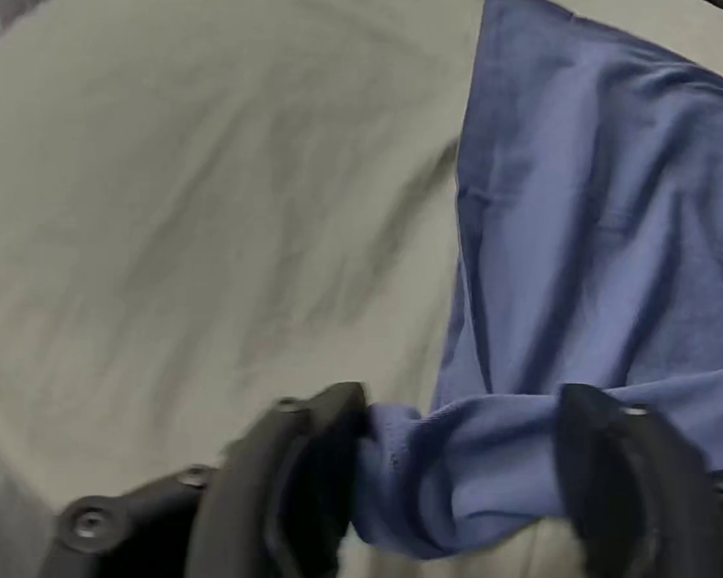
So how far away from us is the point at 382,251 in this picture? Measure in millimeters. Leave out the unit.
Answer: 162
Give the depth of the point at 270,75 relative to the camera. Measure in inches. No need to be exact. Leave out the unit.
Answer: 9
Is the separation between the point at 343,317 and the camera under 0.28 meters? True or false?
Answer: true
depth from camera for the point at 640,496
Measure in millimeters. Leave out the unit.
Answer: 51
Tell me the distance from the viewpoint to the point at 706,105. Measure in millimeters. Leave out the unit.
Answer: 212
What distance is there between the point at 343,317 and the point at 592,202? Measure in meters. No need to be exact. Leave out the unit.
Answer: 0.14
